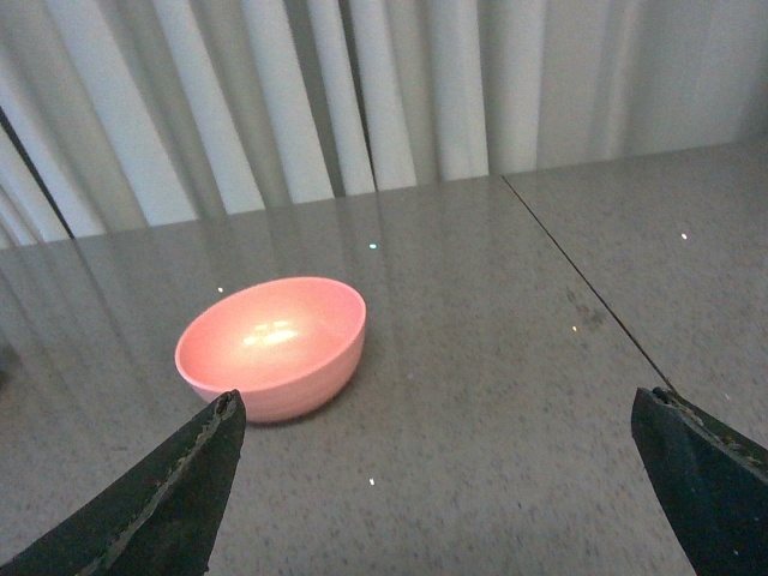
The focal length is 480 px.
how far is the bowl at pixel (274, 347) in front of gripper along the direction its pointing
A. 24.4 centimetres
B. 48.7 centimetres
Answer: A. 24.4 centimetres
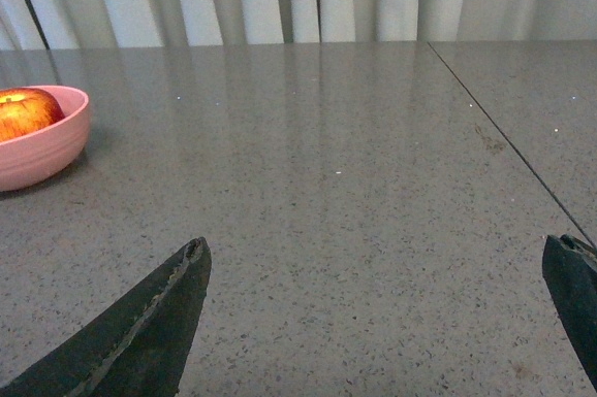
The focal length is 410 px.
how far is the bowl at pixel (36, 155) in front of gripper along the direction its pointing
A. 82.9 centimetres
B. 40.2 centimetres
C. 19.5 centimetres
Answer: C. 19.5 centimetres
